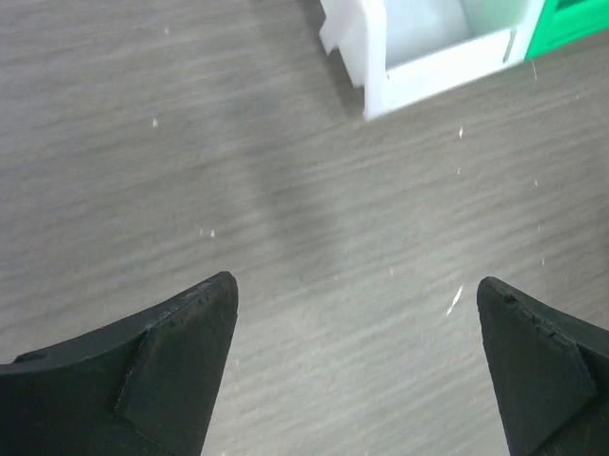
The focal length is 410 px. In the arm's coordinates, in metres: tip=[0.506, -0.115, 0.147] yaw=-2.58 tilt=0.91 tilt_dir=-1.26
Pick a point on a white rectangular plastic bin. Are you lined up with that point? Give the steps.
White rectangular plastic bin: at (434, 56)
Where the gripper would land if lowered vertically: (300, 257)
Gap right in the image ≈ 0.070 m
Gap up in the image ≈ 0.119 m
Image right, in the arm's axes = (cos(yaw), sin(yaw)) = (cos(-2.58), sin(-2.58)) = (-0.846, -0.533)
Image up, in the arm's axes = (-sin(yaw), cos(yaw)) = (0.533, -0.846)
Move = gap right × image right + gap up × image up = 0.070 × (-0.846, -0.533) + 0.119 × (0.533, -0.846) = (0.004, -0.138) m
New position = tip + move = (0.506, -0.115) + (0.004, -0.138) = (0.510, -0.253) m
Distance to move = √(0.004² + (-0.138)²) = 0.138 m
Lined up (within 0.02 m)? 0.138 ≥ 0.02, so no
